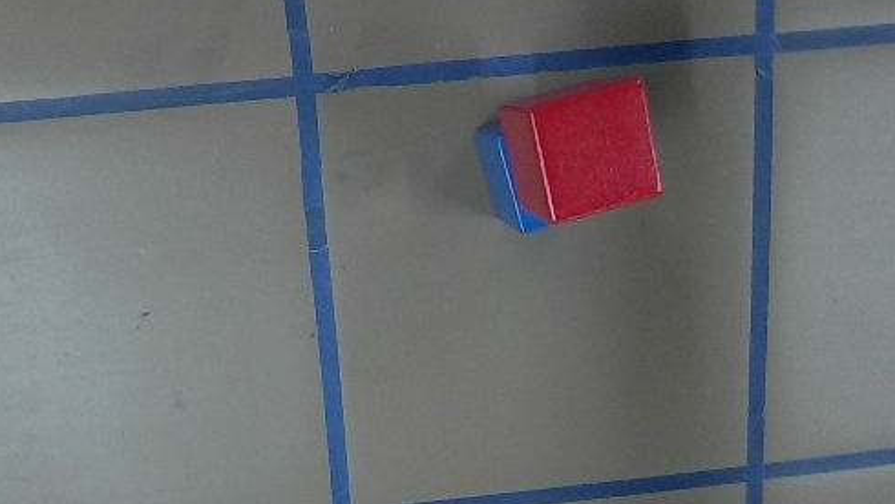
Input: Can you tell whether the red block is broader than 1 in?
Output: Yes
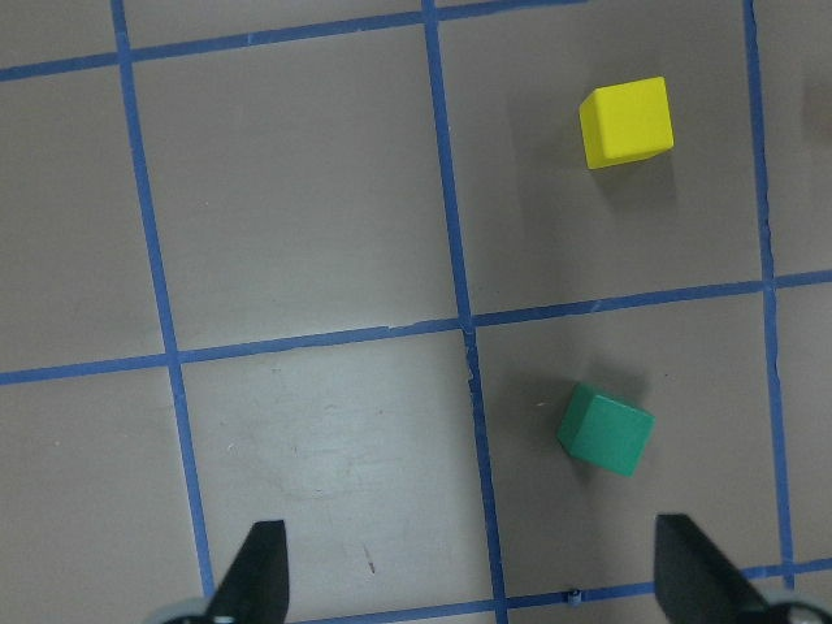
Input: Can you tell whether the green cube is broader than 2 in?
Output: Yes
